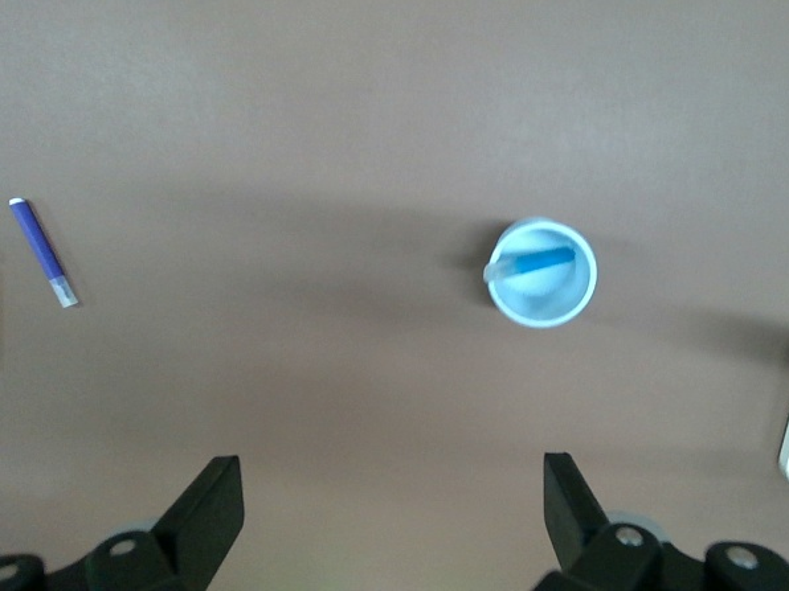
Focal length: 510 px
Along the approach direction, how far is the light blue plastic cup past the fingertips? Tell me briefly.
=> About 34.1 cm.
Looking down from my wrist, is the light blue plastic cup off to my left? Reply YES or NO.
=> NO.
